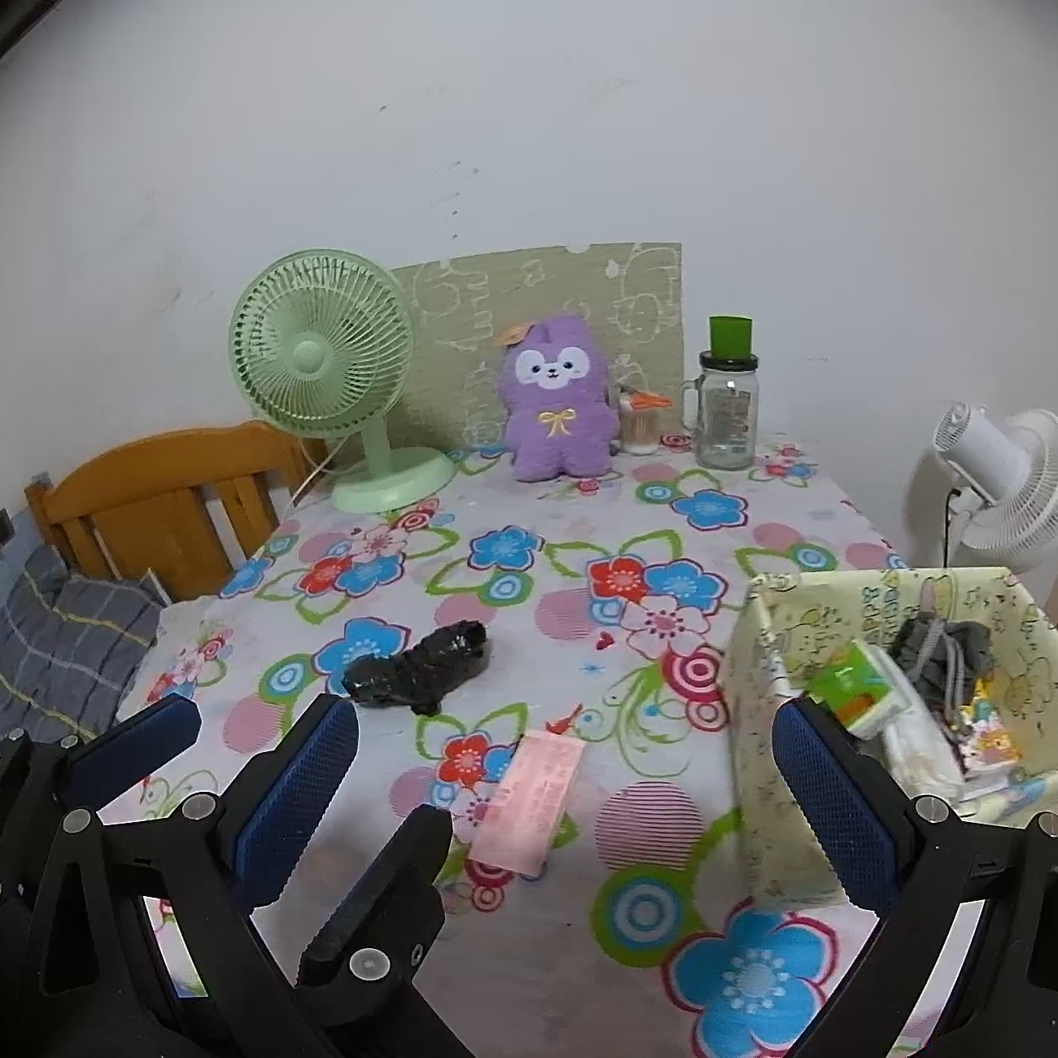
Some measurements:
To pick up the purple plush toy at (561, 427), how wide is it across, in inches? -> approximately 4.9 inches
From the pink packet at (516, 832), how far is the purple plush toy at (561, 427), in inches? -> approximately 17.8 inches
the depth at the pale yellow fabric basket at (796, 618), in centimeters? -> approximately 25.4 centimeters
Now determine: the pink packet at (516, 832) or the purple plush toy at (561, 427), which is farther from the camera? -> the purple plush toy
